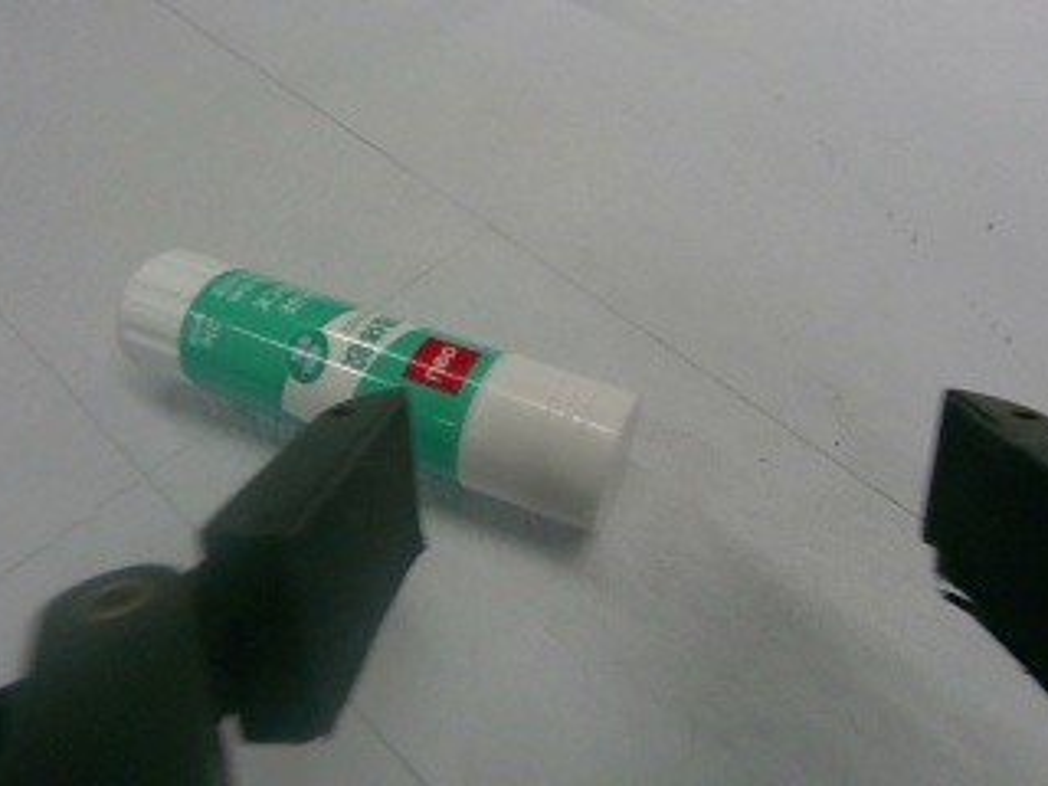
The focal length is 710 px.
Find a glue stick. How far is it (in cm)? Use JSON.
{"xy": [519, 427], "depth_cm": 12.0}
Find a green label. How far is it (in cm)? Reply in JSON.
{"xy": [283, 348], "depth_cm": 12.5}
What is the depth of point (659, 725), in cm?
11.8
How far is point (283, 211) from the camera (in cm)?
17.4
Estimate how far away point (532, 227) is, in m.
0.18
